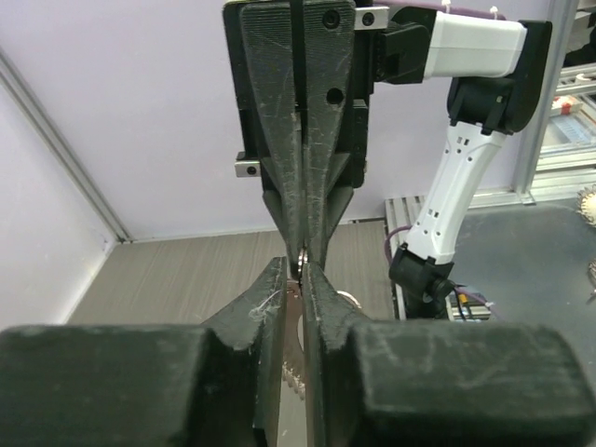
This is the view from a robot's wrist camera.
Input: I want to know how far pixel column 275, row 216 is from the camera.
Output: About 0.198 metres.
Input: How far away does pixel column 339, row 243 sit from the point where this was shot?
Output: About 0.808 metres.
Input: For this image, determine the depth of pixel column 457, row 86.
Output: About 0.455 metres.
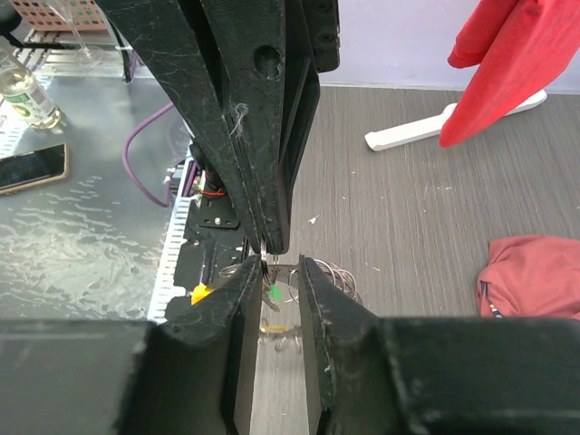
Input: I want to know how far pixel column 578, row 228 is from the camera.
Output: About 0.573 metres.
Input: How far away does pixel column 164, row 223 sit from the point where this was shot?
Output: About 0.592 metres.
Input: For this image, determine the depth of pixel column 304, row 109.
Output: About 0.158 metres.
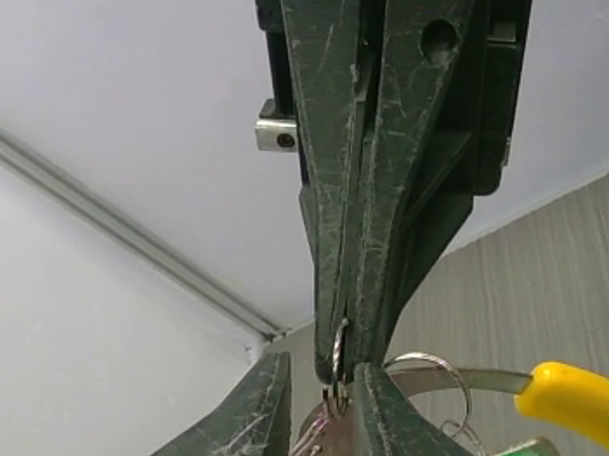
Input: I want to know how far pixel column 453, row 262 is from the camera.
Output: About 0.858 metres.
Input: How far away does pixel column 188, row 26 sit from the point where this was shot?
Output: About 0.770 metres.
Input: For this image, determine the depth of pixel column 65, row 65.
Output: About 0.823 metres.
